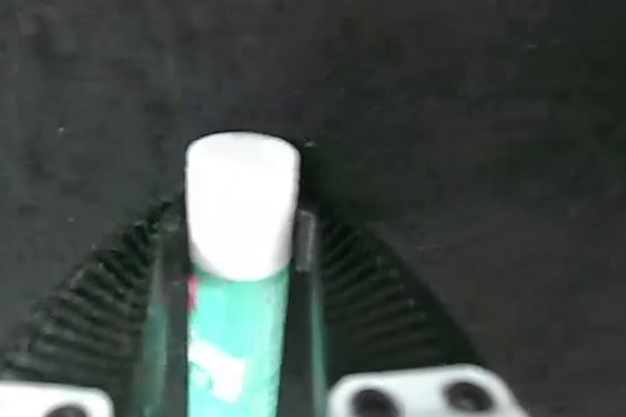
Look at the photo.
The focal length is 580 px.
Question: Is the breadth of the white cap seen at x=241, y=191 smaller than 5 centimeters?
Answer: yep

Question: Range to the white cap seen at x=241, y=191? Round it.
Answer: 0.11 meters

